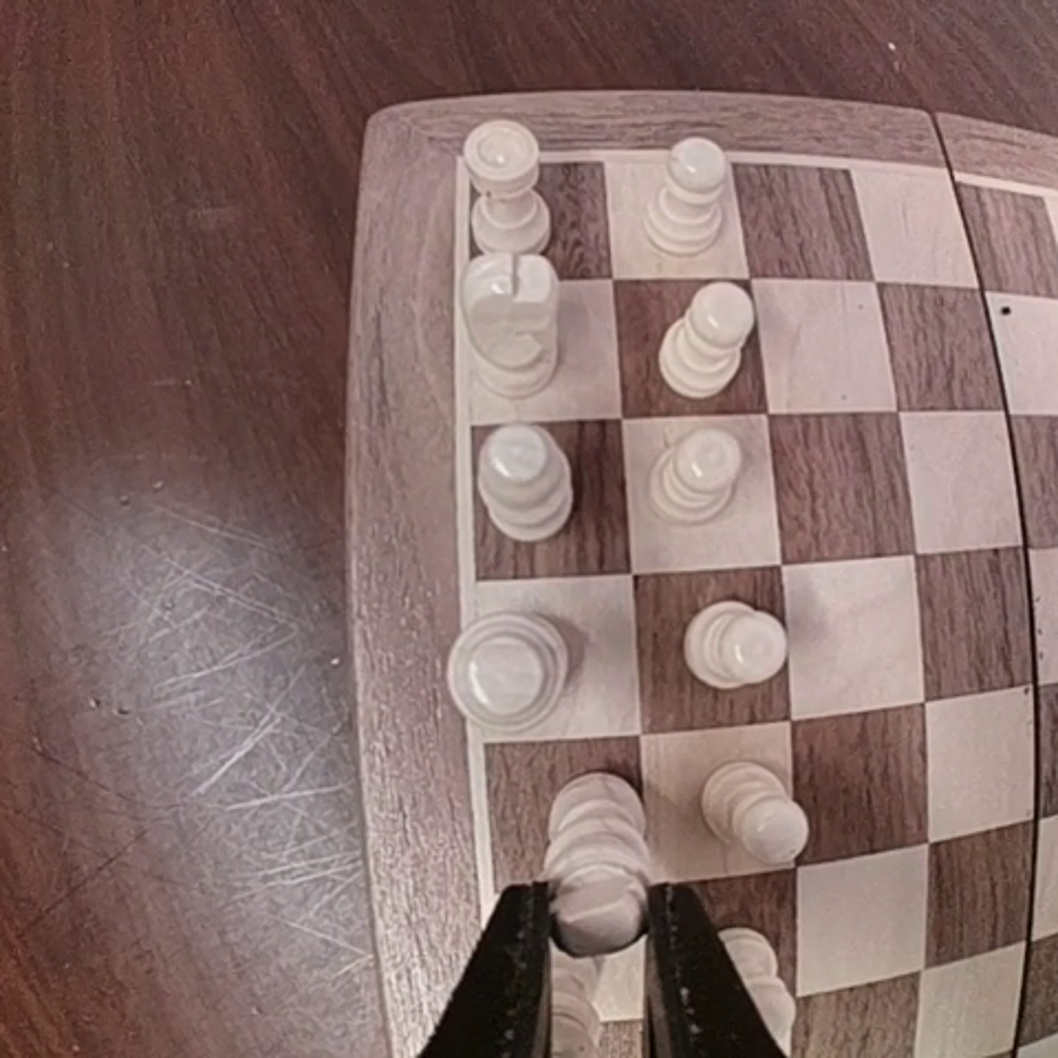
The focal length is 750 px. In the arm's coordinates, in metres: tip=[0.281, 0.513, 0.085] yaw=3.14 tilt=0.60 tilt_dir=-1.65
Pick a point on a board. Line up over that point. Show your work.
Board: at (999, 406)
Going straight down, the gripper lands at: (598, 923)
Gap right in the picture: about 0.096 m
Gap up in the picture: about 0.088 m
Picture right, in the arm's axes = (cos(yaw), sin(yaw)) = (cos(3.14), sin(3.14)) = (-1.000, 0.002)
Picture up, in the arm's axes = (-sin(yaw), cos(yaw)) = (-0.002, -1.000)
Move = gap right * picture right + gap up * picture up = 0.096 * (-1.000, 0.002) + 0.088 * (-0.002, -1.000) = (-0.096, -0.088) m
Goal = tip + move = (0.281, 0.513) + (-0.096, -0.088) = (0.185, 0.425) m
Distance to move = sqrt((-0.096)^2 + (-0.088)^2) = 0.130 m
Already lined up (within 0.02 m)? 0.130 >= 0.02, so no
